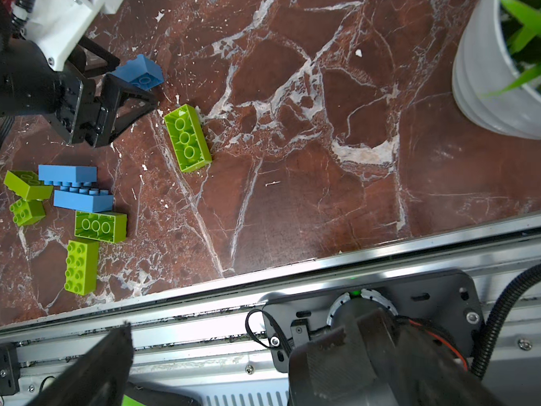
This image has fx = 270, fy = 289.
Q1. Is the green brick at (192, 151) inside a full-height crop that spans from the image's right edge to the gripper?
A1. no

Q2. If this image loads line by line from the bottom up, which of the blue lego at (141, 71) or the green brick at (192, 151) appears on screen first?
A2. the green brick

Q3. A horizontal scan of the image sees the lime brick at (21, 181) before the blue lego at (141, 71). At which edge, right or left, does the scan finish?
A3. right

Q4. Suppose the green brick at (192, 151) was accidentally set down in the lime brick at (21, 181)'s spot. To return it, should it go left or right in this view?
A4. right

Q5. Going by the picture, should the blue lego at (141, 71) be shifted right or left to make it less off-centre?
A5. right

